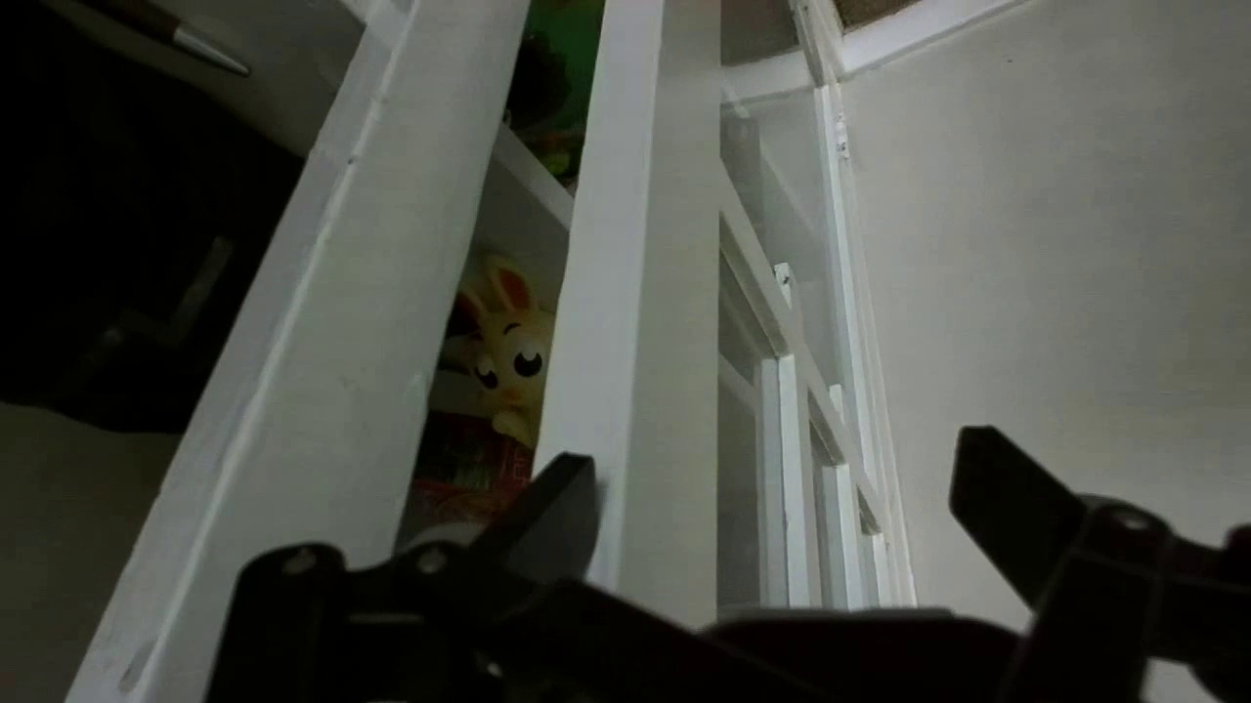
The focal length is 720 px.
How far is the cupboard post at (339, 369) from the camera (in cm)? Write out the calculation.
Physical size: about 5.0 cm
Endpoints: (235, 324), (426, 407)
Size in the image = sqrt((426 - 235)^2 + (407 - 324)^2) = 208 px
Distance from the camera = focal length * physical size / size in the image = 720 * 5.0 / 208 = 17.3 cm
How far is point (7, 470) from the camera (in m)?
0.452
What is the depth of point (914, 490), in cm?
64.8
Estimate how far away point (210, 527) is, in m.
0.137
